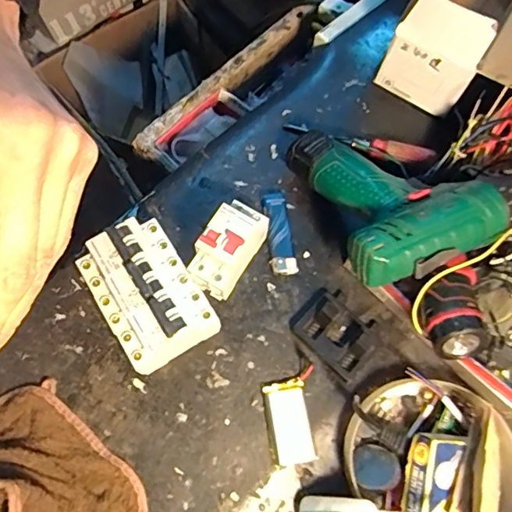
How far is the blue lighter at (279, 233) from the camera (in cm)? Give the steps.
Edges: (270, 190), (286, 276)
Actual span ≈ 8.2 cm
Span in pixels = √((286 - 270)² + (276 - 190)²) = 87 px
Focal length ≈ 510 px
Distance = focal length × actual span / span in pixels = 510 × 8.2 / 87 = 48.1 cm
